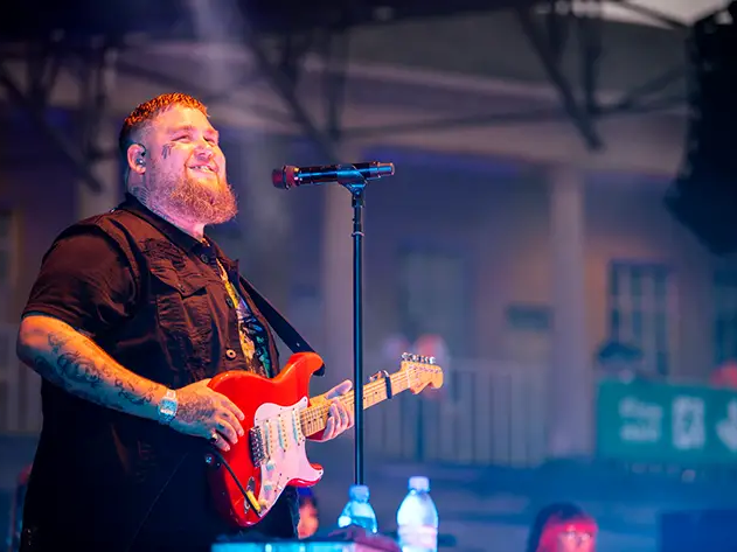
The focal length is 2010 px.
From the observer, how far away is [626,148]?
97.1ft

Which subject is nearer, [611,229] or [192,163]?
[192,163]

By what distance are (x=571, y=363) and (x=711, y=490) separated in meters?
7.55

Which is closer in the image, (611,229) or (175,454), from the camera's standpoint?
(175,454)

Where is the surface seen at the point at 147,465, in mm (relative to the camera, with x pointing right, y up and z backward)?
(-697, -598, -6351)

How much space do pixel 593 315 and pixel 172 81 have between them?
13121 mm

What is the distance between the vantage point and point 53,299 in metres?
6.17

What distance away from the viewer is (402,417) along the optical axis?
87.0 feet

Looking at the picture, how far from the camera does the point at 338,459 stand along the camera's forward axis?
2263cm

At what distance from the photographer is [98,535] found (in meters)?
6.19

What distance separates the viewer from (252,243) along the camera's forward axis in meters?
26.5

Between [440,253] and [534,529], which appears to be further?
[440,253]

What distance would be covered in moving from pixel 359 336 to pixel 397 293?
79.0 feet

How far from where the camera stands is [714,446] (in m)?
21.4

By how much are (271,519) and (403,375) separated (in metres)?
1.97

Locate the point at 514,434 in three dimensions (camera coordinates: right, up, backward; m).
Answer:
(2.04, -2.22, -28.14)

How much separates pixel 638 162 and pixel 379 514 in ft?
42.2

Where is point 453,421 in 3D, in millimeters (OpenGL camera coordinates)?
(1187, -2032, -28005)

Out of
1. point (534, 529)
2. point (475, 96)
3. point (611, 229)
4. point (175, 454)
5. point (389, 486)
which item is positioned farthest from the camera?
point (611, 229)

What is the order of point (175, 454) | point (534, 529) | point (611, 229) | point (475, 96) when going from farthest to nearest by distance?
point (611, 229) → point (475, 96) → point (534, 529) → point (175, 454)

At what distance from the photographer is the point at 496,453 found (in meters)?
27.7

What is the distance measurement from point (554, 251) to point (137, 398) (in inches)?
900

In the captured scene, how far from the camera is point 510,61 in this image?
1126 inches
